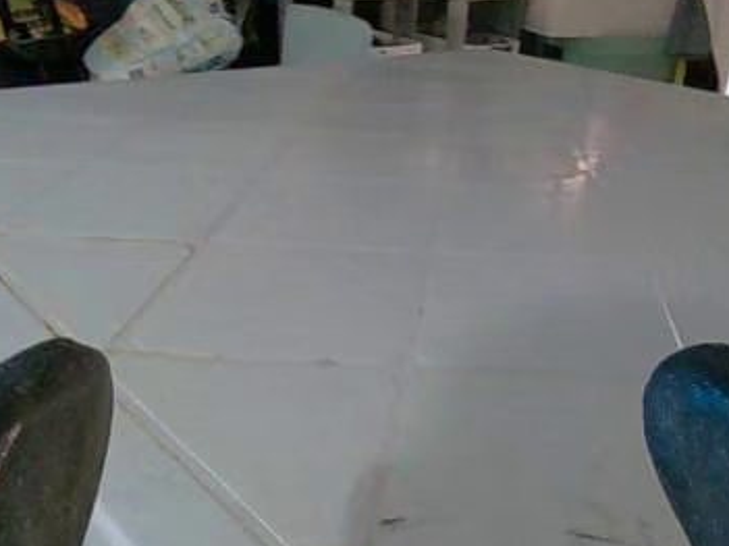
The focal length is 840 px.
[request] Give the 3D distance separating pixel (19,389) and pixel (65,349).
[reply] Roughly 1.5 centimetres.
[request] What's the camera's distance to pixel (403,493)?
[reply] Roughly 23.2 centimetres.
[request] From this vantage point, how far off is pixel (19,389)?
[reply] Roughly 7.9 centimetres.
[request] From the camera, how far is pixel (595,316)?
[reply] Roughly 34.4 centimetres.
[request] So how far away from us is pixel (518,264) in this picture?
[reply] Roughly 39.0 centimetres.
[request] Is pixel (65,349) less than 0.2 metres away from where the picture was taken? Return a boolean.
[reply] True
